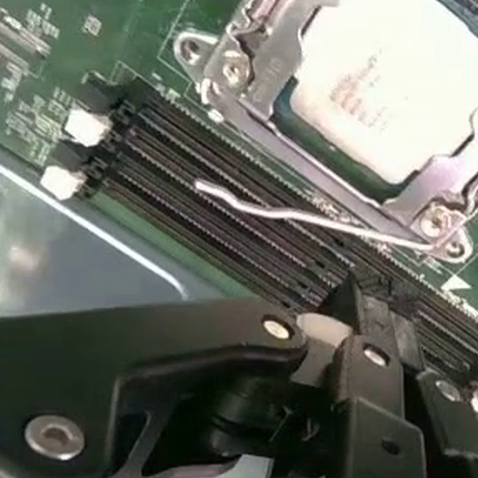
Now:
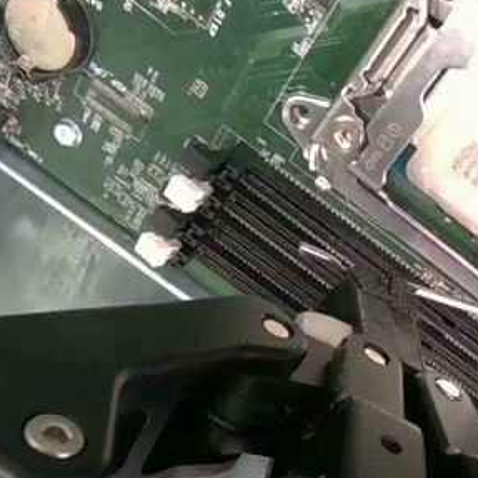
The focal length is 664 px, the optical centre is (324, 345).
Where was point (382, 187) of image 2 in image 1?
[270, 118]
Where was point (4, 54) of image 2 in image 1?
out of view
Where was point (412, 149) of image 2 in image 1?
[294, 82]
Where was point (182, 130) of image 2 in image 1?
[79, 66]
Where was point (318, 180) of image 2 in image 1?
[212, 113]
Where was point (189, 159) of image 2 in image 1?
[87, 94]
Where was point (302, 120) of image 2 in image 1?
[193, 56]
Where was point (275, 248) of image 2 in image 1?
[177, 180]
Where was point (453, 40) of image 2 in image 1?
out of view
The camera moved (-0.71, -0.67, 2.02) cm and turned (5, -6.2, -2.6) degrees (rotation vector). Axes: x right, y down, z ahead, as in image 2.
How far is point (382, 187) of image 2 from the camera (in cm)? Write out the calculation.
In image 1: (270, 118)
Lens distortion: small
Corrected for the turn = (270, 118) rotated by (-5, 6.2, 2.6) degrees = (351, 181)
Parallax in x = 351 - 382 = -31 px
Pixels from centre = 351 - 324 = 27 px
Depth = (focal length * move right - pixels from centre * move ahead) / parallax = (664 * (-0.71) - 27 * 2.02) / (-31) = (-471.44 - 54.54) / (-31) = -525.98 / (-31) = 17.0 cm
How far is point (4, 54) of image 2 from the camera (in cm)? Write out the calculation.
In image 1: out of view, so can't triangulate
Depth: about 17.9 cm
